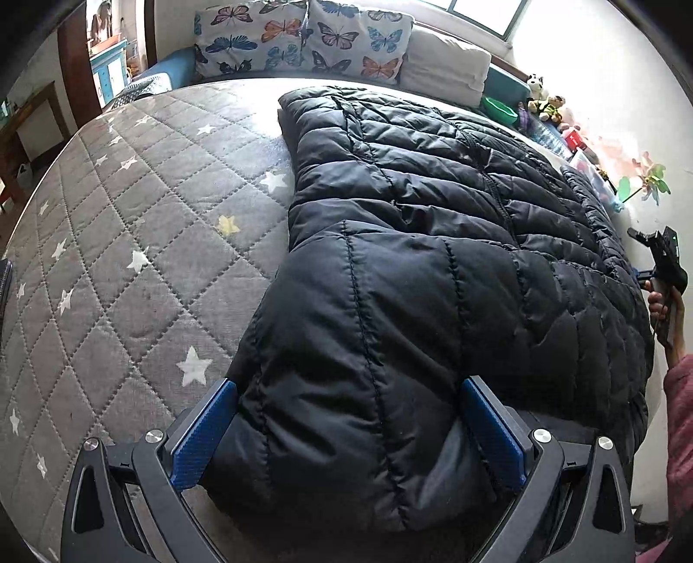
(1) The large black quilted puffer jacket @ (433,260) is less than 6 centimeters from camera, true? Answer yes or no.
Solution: No
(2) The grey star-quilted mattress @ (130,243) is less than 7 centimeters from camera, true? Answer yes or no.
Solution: No
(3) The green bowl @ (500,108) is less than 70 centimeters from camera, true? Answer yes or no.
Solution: No
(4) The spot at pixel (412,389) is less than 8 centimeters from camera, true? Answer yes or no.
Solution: No
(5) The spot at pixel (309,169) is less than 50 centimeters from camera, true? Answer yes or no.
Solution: Yes
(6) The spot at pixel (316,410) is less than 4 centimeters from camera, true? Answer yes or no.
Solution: No
